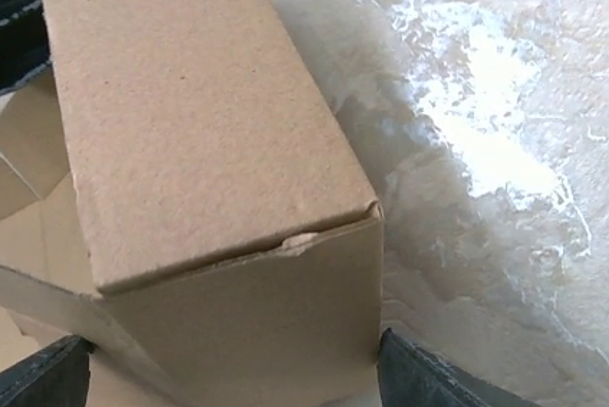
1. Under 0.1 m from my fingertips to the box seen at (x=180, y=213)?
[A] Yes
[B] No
[A] Yes
